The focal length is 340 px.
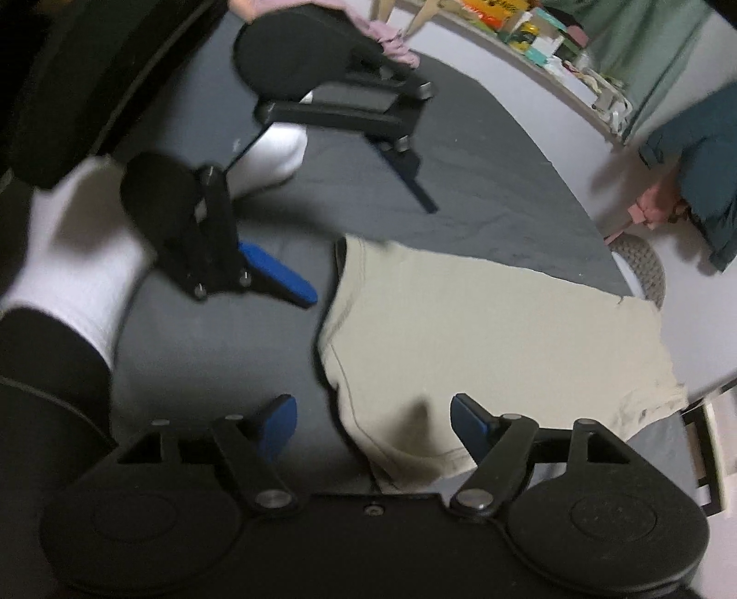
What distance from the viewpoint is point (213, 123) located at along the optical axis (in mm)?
108

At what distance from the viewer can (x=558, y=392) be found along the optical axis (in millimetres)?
235

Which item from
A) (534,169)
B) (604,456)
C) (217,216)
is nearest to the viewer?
(604,456)

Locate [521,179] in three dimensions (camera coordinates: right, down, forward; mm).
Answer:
(223, -215, 457)

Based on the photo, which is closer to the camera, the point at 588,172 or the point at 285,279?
the point at 285,279

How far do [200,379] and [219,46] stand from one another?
152 mm

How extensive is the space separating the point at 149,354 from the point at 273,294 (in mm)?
83

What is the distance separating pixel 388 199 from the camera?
294 mm

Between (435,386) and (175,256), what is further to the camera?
(435,386)

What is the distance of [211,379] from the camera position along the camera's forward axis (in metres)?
0.16

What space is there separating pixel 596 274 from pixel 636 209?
979 mm

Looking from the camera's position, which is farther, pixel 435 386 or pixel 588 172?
pixel 588 172

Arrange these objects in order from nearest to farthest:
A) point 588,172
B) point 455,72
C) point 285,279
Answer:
point 285,279
point 455,72
point 588,172

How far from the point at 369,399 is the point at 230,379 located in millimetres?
76

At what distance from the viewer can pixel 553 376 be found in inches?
9.51

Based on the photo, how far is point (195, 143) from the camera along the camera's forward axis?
111mm

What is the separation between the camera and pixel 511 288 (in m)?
0.28

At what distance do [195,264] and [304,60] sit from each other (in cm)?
11.3

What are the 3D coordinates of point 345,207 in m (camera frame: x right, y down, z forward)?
(-0.025, -0.092, 0.268)

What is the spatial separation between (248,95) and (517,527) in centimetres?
15.7

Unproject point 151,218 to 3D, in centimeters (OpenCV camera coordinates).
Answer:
(-10.2, -4.6, 12.6)

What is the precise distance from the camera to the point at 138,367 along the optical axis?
14.6 centimetres

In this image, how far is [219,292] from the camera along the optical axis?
7.40 inches
